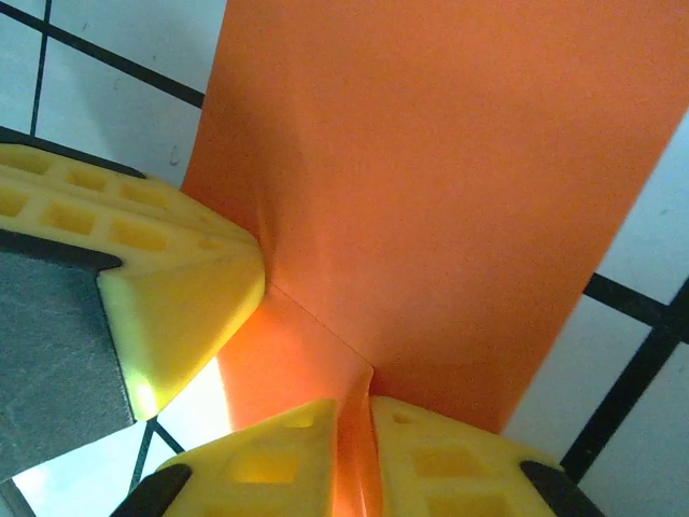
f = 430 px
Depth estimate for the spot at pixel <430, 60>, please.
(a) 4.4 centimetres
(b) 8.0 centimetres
(b) 8.0 centimetres
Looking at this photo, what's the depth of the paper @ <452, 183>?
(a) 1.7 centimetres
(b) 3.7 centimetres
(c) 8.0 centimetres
(c) 8.0 centimetres
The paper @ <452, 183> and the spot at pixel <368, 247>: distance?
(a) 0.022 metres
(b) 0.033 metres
(a) 0.022 metres
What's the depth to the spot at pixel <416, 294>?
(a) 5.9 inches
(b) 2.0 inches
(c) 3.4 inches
(c) 3.4 inches
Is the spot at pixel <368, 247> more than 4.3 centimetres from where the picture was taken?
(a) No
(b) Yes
(b) Yes
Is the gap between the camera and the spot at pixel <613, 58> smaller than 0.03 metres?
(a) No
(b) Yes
(a) No
